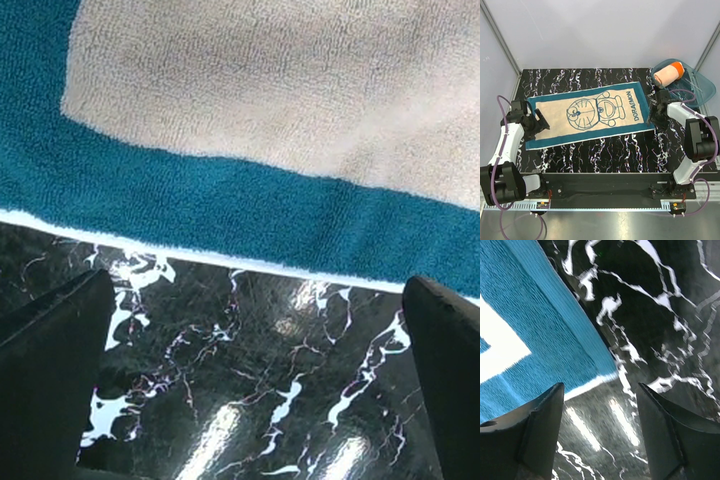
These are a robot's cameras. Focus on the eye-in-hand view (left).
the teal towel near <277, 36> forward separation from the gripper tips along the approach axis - 10.7 cm
